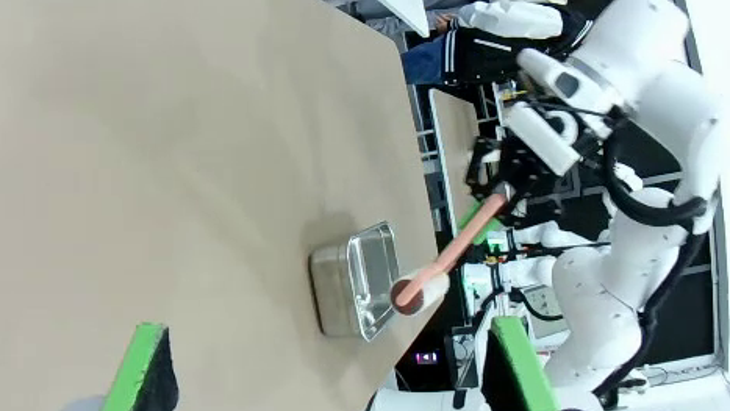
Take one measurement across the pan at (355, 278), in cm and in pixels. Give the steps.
Actual span ≈ 11.9 cm
Opposite edges: (349, 236), (362, 339)
Span in the image = √((362 − 349)² + (339 − 236)²) = 104 px
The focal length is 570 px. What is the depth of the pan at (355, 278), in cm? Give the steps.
Distance from the camera = focal length × actual span / span in the image = 570 × 11.9 / 104 = 65.2 cm
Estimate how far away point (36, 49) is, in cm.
34.2
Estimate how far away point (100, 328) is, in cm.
35.4
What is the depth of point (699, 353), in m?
3.925
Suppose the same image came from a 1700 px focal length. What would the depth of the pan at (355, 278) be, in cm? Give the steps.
Distance from the camera = focal length × actual span / span in the image = 1700 × 11.9 / 104 = 194.5 cm
